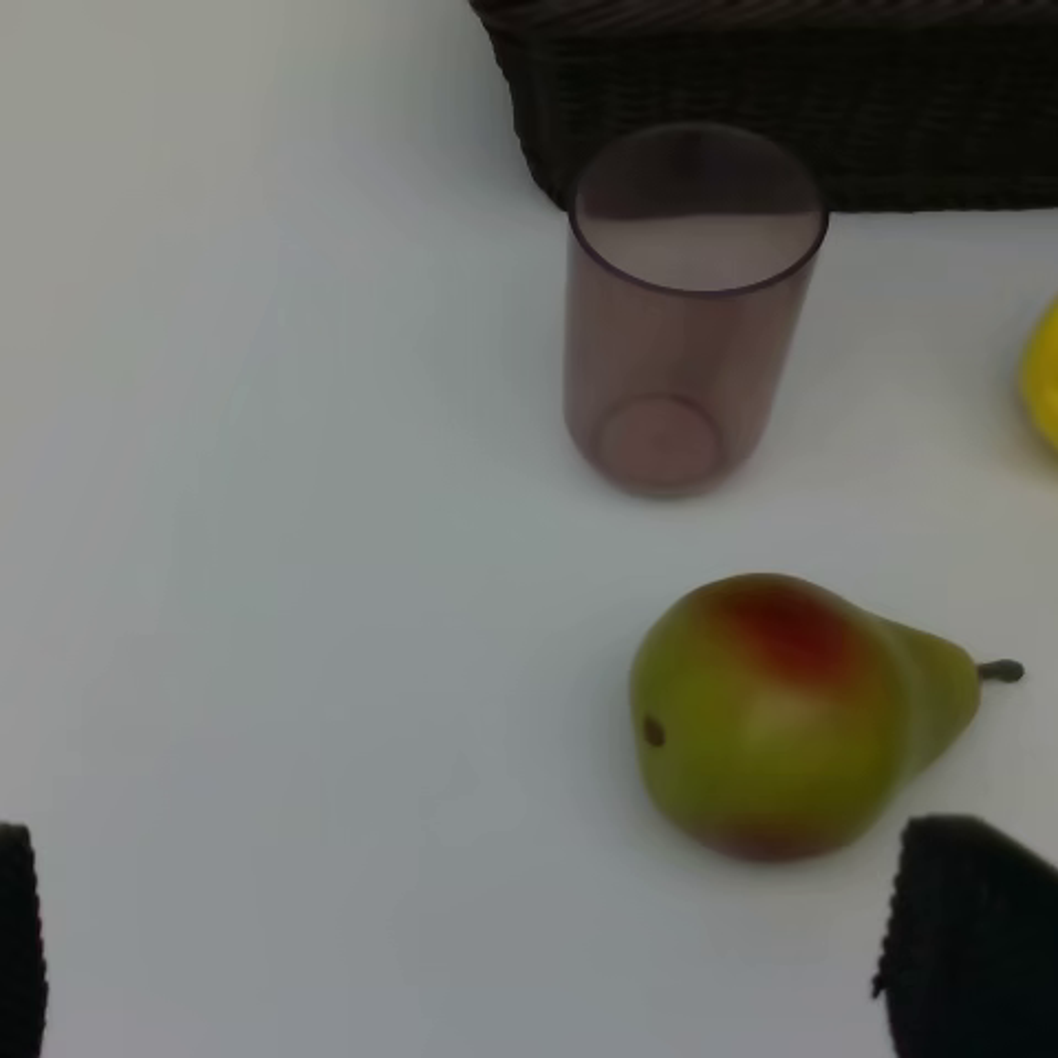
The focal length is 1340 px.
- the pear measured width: 63 millimetres
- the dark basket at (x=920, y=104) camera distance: 383 millimetres
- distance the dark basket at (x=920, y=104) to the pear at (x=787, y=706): 200 millimetres
